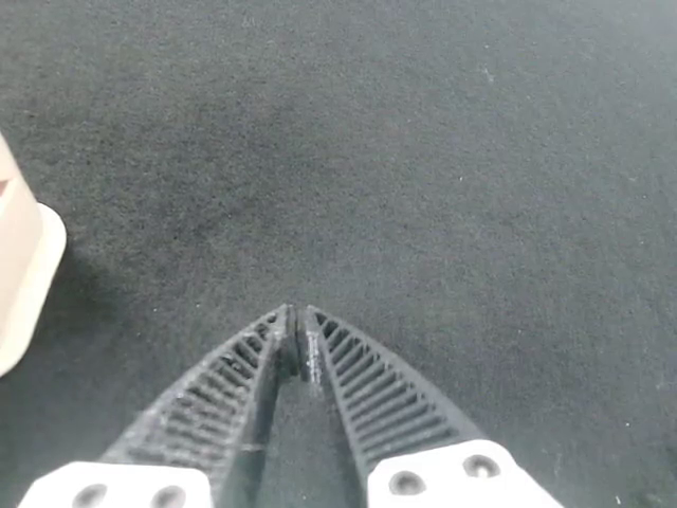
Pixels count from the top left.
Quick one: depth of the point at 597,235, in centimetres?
That's 24.7 cm.
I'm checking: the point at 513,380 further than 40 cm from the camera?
nope
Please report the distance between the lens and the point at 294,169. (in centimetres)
About 22.9 cm.
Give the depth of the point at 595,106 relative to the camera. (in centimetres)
I'd say 29.7 cm.
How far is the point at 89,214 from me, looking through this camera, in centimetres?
The point at 89,214 sits about 19.7 cm away.
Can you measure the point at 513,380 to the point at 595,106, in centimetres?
Roughly 19.2 cm in a straight line.
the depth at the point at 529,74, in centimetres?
The depth is 29.9 cm.
